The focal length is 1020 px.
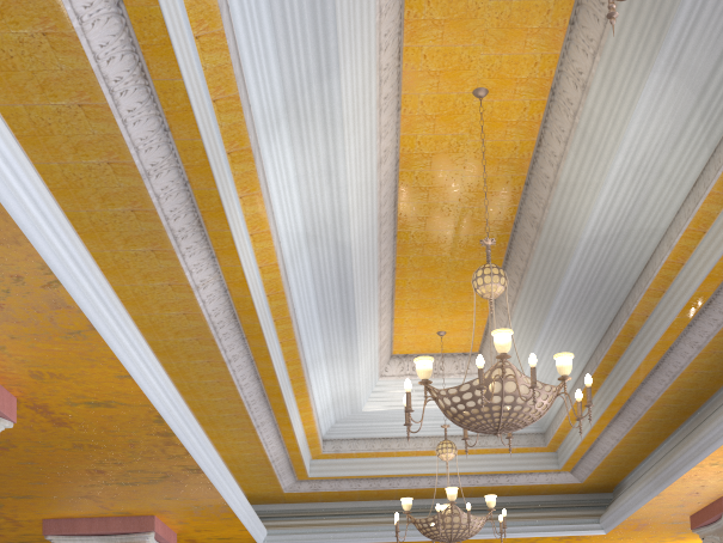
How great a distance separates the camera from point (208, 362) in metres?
7.38

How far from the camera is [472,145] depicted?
7119 millimetres

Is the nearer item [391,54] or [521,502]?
[391,54]

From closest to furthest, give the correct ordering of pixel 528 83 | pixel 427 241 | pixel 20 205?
pixel 20 205
pixel 528 83
pixel 427 241

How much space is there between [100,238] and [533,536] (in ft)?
24.3

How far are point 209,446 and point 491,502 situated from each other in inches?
119

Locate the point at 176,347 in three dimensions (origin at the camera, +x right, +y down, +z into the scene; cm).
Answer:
(-124, 51, 708)

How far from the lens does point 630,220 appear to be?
6947 millimetres

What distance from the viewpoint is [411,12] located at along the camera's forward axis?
595 cm

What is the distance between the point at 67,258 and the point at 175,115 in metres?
0.77

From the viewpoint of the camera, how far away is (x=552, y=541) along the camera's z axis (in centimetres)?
1179

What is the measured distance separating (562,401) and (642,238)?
3.43 m

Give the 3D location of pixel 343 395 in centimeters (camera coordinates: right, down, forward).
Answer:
(-19, 120, 1030)

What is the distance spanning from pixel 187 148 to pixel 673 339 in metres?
3.98

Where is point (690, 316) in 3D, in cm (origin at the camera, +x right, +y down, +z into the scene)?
(223, 28, 705)

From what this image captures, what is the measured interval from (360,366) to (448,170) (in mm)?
2728

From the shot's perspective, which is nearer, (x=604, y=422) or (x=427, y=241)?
(x=427, y=241)

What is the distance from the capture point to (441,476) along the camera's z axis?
11290 mm

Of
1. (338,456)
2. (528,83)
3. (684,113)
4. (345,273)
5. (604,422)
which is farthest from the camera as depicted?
(338,456)

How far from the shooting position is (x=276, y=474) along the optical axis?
34.7 feet

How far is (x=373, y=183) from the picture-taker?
7.01 metres

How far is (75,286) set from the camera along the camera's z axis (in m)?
4.81

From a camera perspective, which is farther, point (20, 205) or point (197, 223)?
point (197, 223)
